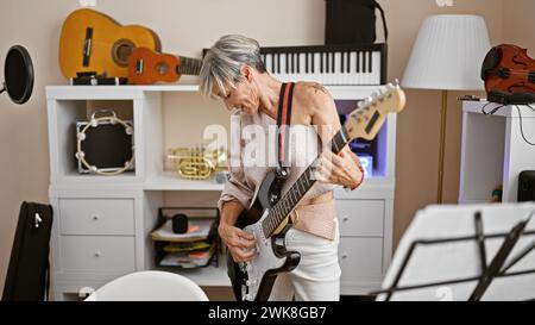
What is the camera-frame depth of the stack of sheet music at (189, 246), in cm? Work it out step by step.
Edge pixels: (154, 242), (219, 242)
True size parallel to the image plane ≈ 26.2 cm
Size in the image = 219 - 154 = 65 px
Focal length ≈ 540 px
Depth = focal length · true size / size in the image = 540 · 26.2 / 65 = 217.7 cm
